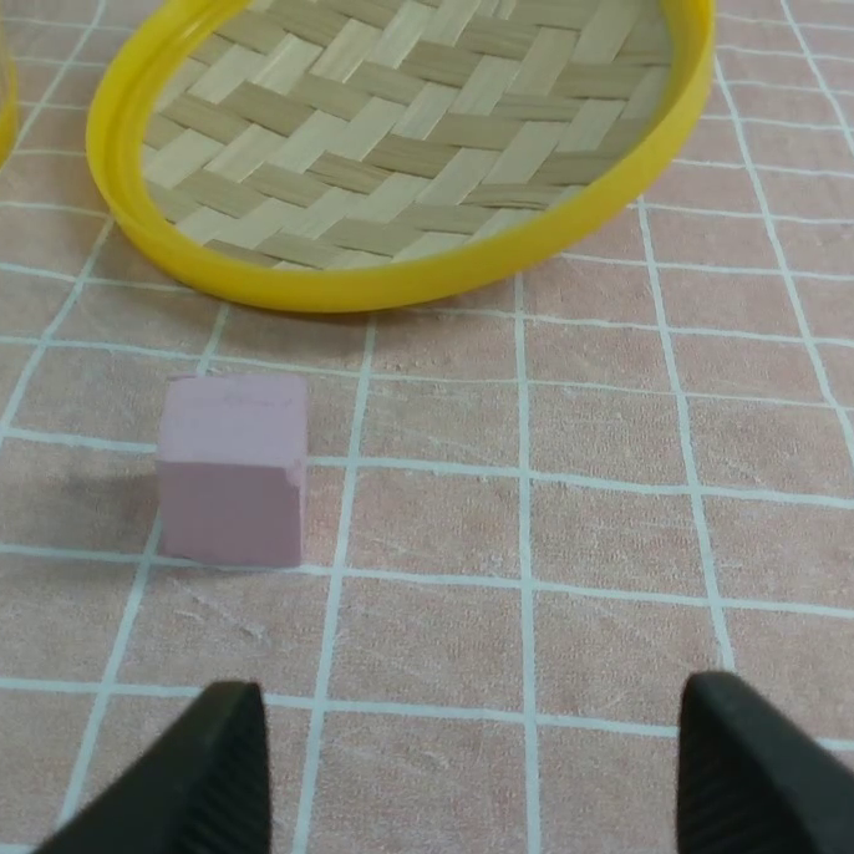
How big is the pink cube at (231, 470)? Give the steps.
Real size ≈ 4.7 cm
Edges: (229, 564), (234, 376)
Size in pixels = √((234 − 229)² + (564 − 376)²) = 188 px
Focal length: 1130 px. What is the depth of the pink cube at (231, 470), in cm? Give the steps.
Distance from the camera = focal length × real size / size in pixels = 1130 × 4.7 / 188 = 28.2 cm
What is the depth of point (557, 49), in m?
0.412
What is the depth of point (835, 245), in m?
0.418
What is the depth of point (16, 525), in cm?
29.1
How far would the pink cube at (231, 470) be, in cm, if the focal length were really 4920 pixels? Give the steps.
Distance from the camera = focal length × real size / size in pixels = 4920 × 4.7 / 188 = 123.0 cm
